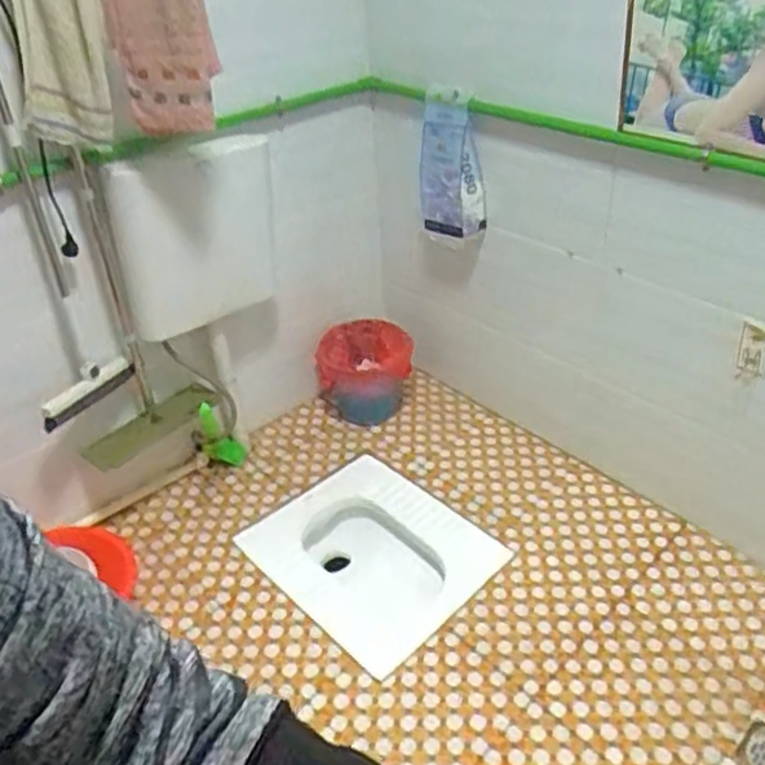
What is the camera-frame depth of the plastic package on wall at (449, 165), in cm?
185.4
